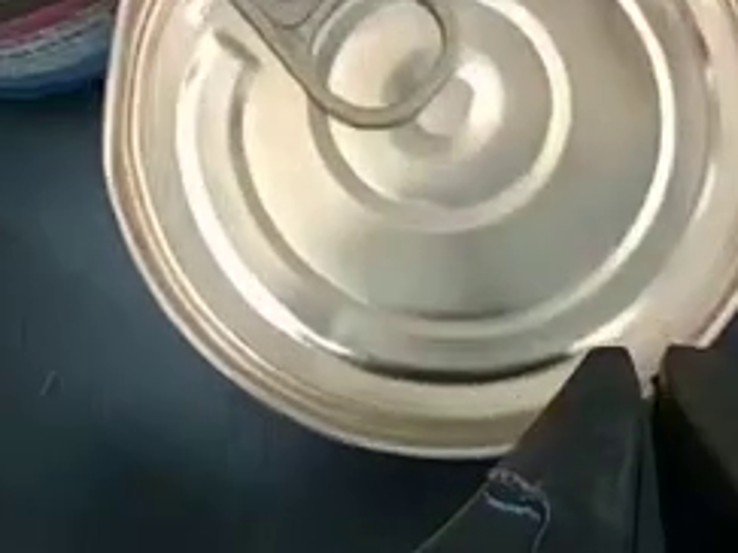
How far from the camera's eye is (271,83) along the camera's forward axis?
124mm

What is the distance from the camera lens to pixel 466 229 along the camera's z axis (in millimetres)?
120

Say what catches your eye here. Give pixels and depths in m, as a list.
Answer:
- gold-lidded tin [447,120]: 0.121 m

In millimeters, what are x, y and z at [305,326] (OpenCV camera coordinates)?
(-7, 6, 117)

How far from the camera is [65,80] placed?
16.0 cm

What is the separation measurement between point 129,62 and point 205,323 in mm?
31

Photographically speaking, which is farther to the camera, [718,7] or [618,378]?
[718,7]

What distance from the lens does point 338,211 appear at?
4.78 inches

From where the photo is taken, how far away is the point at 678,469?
0.085m

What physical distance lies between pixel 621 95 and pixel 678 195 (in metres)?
0.015

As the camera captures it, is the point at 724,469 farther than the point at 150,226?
No

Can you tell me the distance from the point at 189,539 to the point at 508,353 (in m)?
0.068

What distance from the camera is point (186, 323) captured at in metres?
0.115

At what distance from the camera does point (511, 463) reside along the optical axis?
0.252 feet

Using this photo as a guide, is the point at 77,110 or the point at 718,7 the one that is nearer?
the point at 718,7

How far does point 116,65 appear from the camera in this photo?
119mm

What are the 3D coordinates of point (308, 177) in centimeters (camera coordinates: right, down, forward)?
(-0.7, -1.2, 12.2)

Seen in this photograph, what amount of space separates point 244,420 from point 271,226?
50mm
